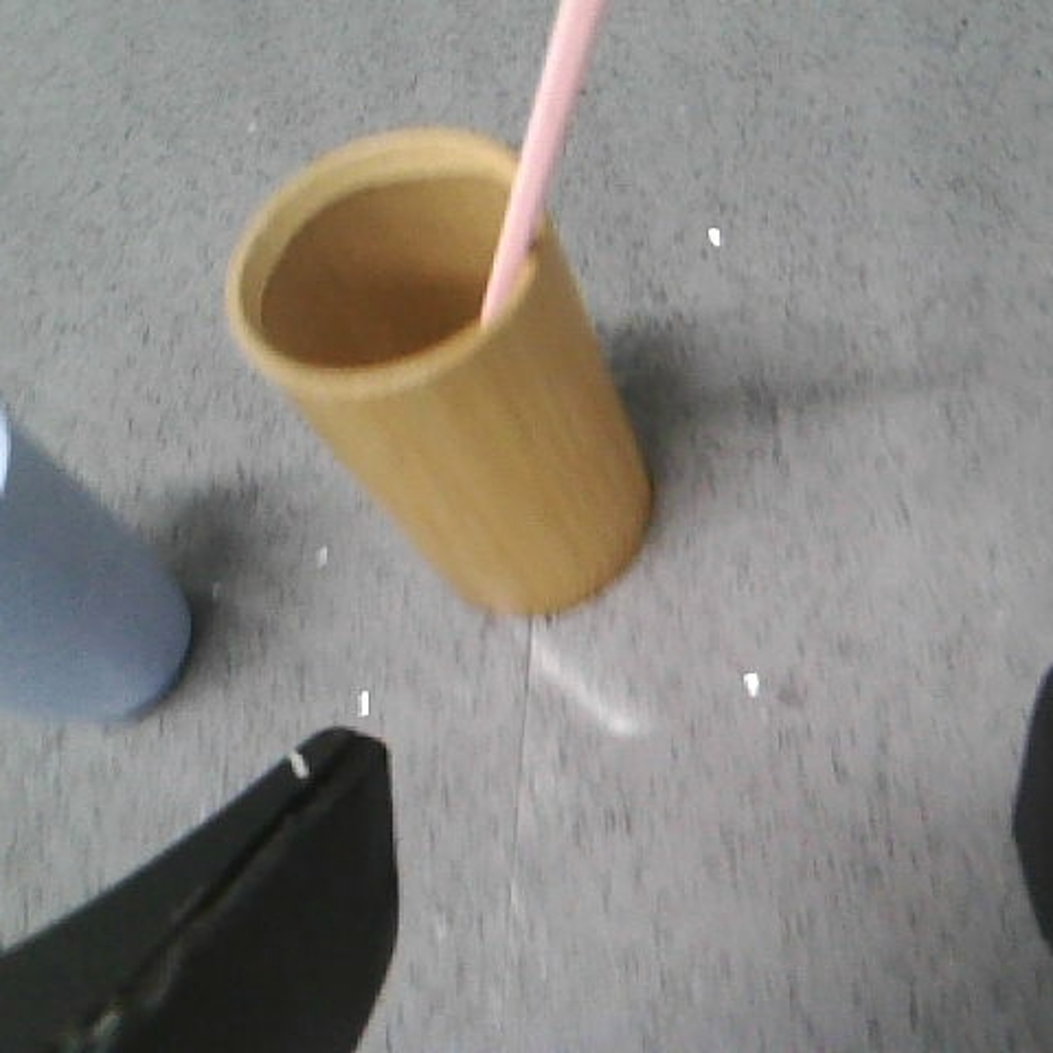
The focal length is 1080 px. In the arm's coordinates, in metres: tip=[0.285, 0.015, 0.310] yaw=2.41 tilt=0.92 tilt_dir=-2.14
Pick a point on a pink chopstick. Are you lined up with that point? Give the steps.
Pink chopstick: pixel (549, 110)
Where the gripper would land if lowered straight down: (871, 1012)
Error right in the image ~ -0.032 m
Error up in the image ~ 0.145 m
Image right, in the arm's axes = (cos(yaw), sin(yaw)) = (cos(2.41), sin(2.41)) = (-0.744, 0.668)
Image up, in the arm's axes = (-sin(yaw), cos(yaw)) = (-0.668, -0.744)
Move = error right * image right + error up * image up = -0.032 * (-0.744, 0.668) + 0.145 * (-0.668, -0.744) = (-0.073, -0.129) m
Target = tip + move = (0.285, 0.015) + (-0.073, -0.129) = (0.212, -0.114) m
Distance to move = sqrt((-0.073)**2 + (-0.129)**2) = 0.148 m
Lined up (within 0.02 m)? 0.148 >= 0.02, so no
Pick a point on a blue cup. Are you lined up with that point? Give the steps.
Blue cup: pixel (86, 619)
Where the gripper would land if lowered straight down: (871, 1012)
Error right in the image ~ -0.212 m
Error up in the image ~ 0.106 m
Image right, in the arm's axes = (cos(yaw), sin(yaw)) = (cos(2.41), sin(2.41)) = (-0.744, 0.668)
Image up, in the arm's axes = (-sin(yaw), cos(yaw)) = (-0.668, -0.744)
Move = error right * image right + error up * image up = -0.212 * (-0.744, 0.668) + 0.106 * (-0.668, -0.744) = (0.087, -0.220) m
Target = tip + move = (0.285, 0.015) + (0.087, -0.220) = (0.372, -0.205) m
Distance to move = sqrt(0.087**2 + (-0.220)**2) = 0.237 m
Lined up (within 0.02 m)? 0.237 >= 0.02, so no
